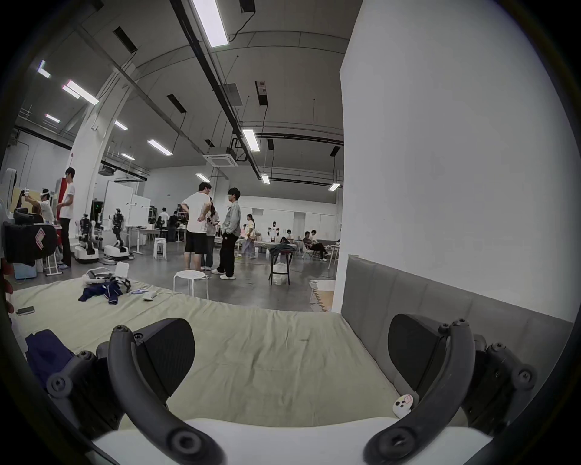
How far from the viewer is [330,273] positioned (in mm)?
4543

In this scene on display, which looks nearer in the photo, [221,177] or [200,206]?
[200,206]

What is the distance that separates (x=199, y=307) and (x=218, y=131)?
8087mm

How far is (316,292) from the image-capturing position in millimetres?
2836

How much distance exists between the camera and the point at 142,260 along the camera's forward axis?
3.110 meters

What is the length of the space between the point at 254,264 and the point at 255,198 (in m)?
4.981

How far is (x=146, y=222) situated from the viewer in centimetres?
471.0

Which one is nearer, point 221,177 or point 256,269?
point 256,269

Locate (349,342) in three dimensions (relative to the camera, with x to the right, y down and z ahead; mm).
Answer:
(274, 512, 671)

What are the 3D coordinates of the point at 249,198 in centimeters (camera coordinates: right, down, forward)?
(-224.6, -188.4, 906.8)

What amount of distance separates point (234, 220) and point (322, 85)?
474.4 centimetres

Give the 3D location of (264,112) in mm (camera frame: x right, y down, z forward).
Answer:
(-993, -4522, 5384)

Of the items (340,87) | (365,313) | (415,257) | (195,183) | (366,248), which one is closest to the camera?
(415,257)

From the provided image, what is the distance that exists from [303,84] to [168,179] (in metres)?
9.425

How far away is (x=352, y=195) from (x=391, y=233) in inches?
25.66

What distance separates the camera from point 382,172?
0.798 meters

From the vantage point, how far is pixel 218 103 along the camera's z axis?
4.726 meters

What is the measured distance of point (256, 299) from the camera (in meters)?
2.328

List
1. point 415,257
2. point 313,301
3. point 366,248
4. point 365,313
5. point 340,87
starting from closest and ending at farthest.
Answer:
point 415,257
point 365,313
point 366,248
point 313,301
point 340,87

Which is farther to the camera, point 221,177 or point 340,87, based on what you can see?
point 221,177

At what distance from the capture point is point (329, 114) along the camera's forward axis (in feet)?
17.250

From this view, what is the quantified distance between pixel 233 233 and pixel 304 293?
5.323 feet

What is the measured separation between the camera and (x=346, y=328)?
0.811 metres
